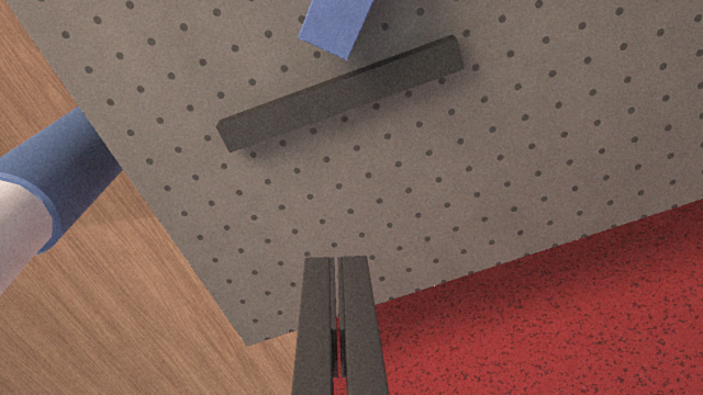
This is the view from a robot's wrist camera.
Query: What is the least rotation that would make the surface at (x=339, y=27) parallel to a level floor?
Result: 0°
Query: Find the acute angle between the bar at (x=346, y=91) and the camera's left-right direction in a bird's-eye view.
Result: 20°
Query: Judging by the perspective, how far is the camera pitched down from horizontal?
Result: 61°
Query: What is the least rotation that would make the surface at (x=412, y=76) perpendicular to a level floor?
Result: 90°
